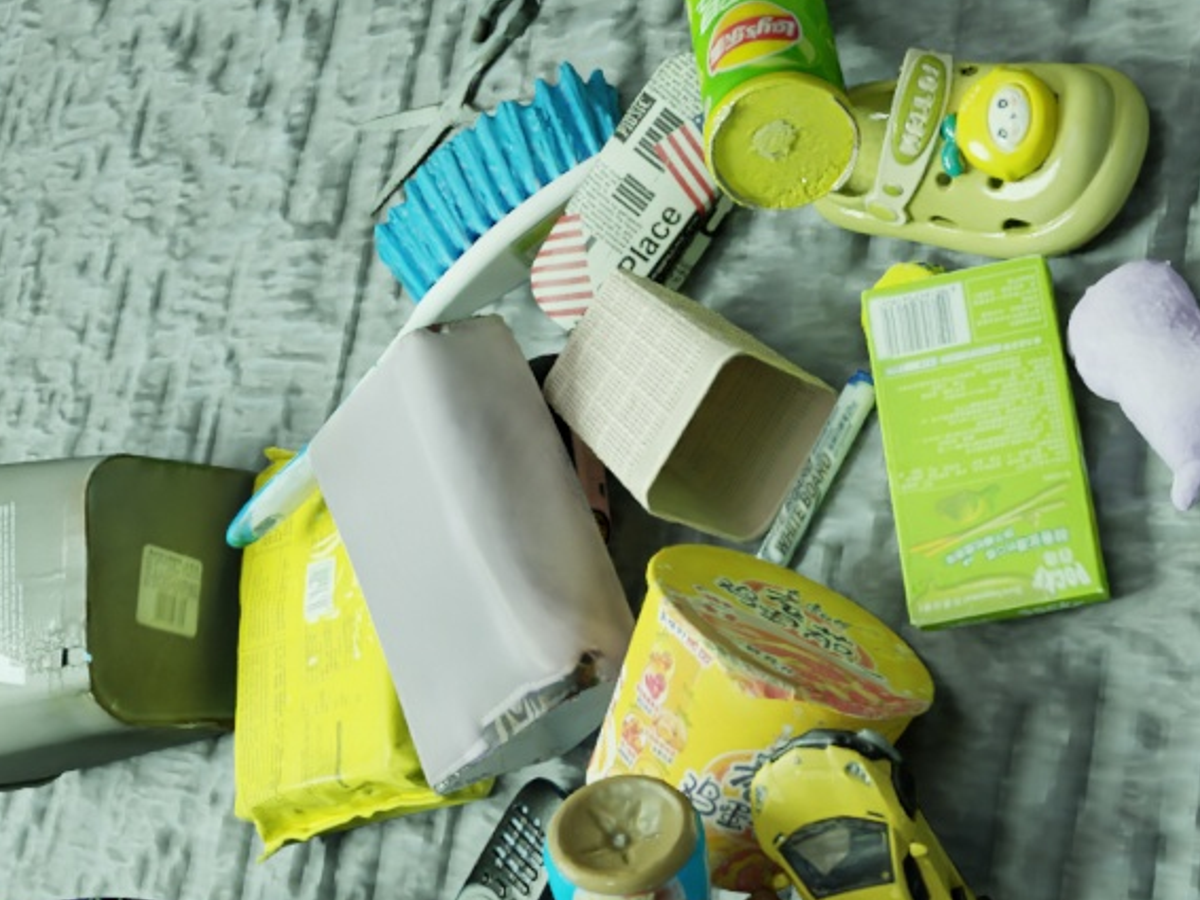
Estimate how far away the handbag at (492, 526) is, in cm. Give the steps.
Edges: (407, 331), (559, 757)
Physical span: about 22.4 cm
Span in the image = sqrt((559 - 407)^2 + (757 - 331)^2) = 452 px
Focal length: about 1940 px
Distance from the camera = focal length * physical span / span in the image = 1940 * 22.4 / 452 = 96.1 cm
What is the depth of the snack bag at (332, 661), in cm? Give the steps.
Edges: (308, 493), (481, 798)
Physical span: about 19.5 cm
Span in the image = sqrt((481 - 308)^2 + (798 - 493)^2) = 351 px
Distance from the camera = focal length * physical span / span in the image = 1940 * 19.5 / 351 = 107.8 cm
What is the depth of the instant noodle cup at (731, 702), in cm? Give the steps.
Edges: (904, 638), (710, 873)
Physical span: about 13.6 cm
Span in the image = sqrt((904 - 710)^2 + (873 - 638)^2) = 305 px
Distance from the camera = focal length * physical span / span in the image = 1940 * 13.6 / 305 = 86.5 cm
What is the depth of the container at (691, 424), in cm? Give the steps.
Edges: (567, 339), (796, 476)
Physical span: about 13.1 cm
Span in the image = sqrt((796 - 567)^2 + (476 - 339)^2) = 267 px
Distance from the camera = focal length * physical span / span in the image = 1940 * 13.1 / 267 = 95.2 cm
